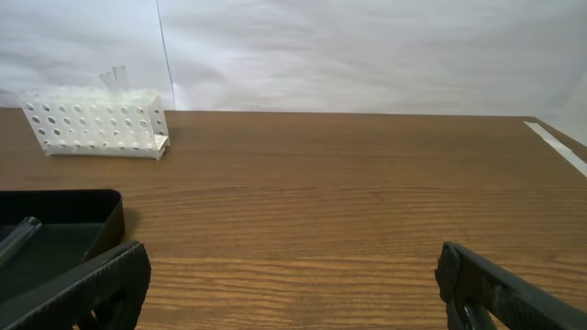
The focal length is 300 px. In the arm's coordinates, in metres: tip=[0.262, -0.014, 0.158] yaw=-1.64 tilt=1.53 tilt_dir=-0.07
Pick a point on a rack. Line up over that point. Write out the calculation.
Rack: at (96, 123)
Going straight down, the gripper lands: below the picture
Gap right in the picture ≈ -0.288 m
Gap up in the picture ≈ 0.330 m
Picture right, in the arm's axes = (cos(yaw), sin(yaw)) = (cos(-1.64), sin(-1.64)) = (-0.069, -0.998)
Picture up, in the arm's axes = (-sin(yaw), cos(yaw)) = (0.998, -0.069)
Move = gap right * picture right + gap up * picture up = -0.288 * (-0.069, -0.998) + 0.330 * (0.998, -0.069) = (0.349, 0.265) m
New position = tip + move = (0.262, -0.014) + (0.349, 0.265) = (0.611, 0.251) m
Distance to move = sqrt(0.349^2 + 0.265^2) = 0.438 m
Already lined up (within 0.02 m)? 0.438 >= 0.02, so no
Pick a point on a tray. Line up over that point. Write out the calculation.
Tray: at (63, 239)
Going straight down, the gripper lands: below the picture
Gap right in the picture ≈ -0.246 m
Gap up in the picture ≈ 0.161 m
Picture right, in the arm's axes = (cos(yaw), sin(yaw)) = (cos(-1.64), sin(-1.64)) = (-0.069, -0.998)
Picture up, in the arm's axes = (-sin(yaw), cos(yaw)) = (0.998, -0.069)
Move = gap right * picture right + gap up * picture up = -0.246 * (-0.069, -0.998) + 0.161 * (0.998, -0.069) = (0.178, 0.234) m
New position = tip + move = (0.262, -0.014) + (0.178, 0.234) = (0.440, 0.220) m
Distance to move = sqrt(0.178^2 + 0.234^2) = 0.294 m
Already lined up (within 0.02 m)? 0.294 >= 0.02, so no
